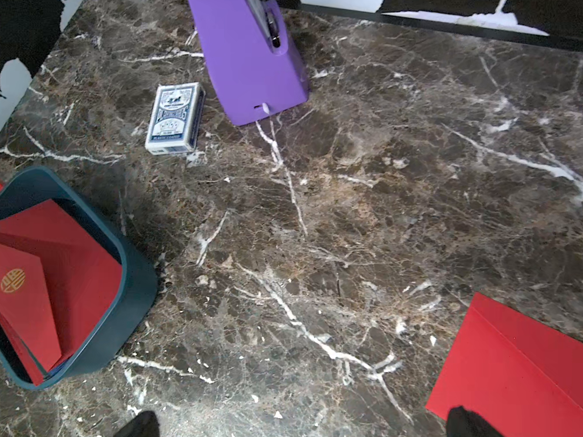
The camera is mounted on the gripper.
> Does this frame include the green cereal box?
nope
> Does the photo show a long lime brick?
nope
